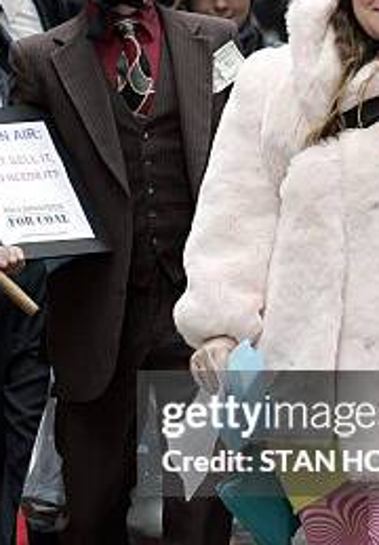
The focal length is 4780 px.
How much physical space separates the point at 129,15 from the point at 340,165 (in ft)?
4.27

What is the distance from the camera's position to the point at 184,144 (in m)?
10.2

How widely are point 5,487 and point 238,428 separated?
5.71ft

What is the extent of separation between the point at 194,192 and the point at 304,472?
1.15 m

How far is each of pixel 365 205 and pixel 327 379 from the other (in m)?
0.34

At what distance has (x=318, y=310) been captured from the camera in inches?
357

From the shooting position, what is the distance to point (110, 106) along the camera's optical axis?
10222 millimetres

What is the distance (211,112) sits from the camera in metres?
10.3

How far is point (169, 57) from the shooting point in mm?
10330

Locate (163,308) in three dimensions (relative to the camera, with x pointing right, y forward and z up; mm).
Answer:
(-56, 10189, -76)

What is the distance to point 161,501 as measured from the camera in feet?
33.5

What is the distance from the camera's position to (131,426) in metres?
10.2

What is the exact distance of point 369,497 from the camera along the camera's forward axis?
30.2 feet

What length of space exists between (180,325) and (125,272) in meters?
0.81

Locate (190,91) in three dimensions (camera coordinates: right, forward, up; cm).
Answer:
(0, 1028, 39)

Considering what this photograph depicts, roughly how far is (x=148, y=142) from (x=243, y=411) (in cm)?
120

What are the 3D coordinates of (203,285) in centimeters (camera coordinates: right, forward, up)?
(3, 922, -2)

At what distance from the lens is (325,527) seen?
367 inches
